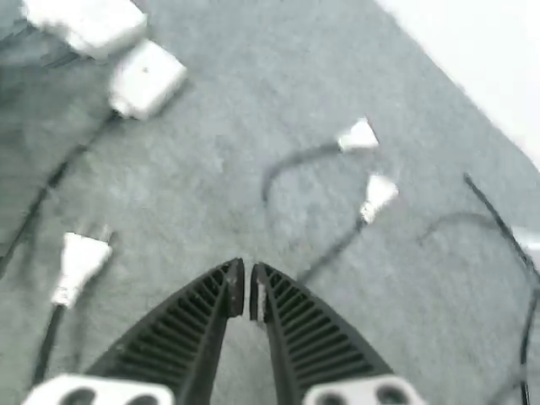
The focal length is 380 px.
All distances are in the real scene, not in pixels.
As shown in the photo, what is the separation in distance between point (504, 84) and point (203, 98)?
0.339 m

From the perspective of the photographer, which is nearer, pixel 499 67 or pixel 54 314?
pixel 54 314

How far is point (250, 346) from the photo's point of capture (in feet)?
0.778

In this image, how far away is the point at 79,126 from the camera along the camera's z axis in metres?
0.246

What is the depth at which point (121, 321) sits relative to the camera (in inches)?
8.48

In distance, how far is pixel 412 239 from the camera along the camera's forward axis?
32.7 centimetres

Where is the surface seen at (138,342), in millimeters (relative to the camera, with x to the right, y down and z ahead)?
(-31, 32, 87)

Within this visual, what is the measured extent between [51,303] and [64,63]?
0.159 m

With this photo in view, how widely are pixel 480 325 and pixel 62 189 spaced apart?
33.3 cm

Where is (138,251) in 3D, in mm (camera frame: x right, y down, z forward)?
(-85, 29, 232)

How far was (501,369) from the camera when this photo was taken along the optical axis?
0.312 metres

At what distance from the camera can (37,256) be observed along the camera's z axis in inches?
8.32

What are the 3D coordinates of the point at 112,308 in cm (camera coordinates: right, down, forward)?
(-9.3, 6.0, 21.6)

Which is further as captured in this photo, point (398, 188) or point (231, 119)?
point (398, 188)

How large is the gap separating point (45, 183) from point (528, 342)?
39.9cm

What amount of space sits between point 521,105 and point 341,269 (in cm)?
30.8

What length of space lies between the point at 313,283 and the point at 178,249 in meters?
0.097

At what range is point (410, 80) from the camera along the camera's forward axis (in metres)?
0.406

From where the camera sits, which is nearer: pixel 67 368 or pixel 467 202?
pixel 67 368

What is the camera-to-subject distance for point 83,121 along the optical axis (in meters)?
0.248

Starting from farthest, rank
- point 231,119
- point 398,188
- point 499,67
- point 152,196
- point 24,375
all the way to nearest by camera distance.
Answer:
point 499,67 > point 398,188 > point 231,119 > point 152,196 > point 24,375

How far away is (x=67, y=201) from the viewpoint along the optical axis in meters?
0.228

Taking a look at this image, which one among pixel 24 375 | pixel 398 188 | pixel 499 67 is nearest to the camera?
pixel 24 375
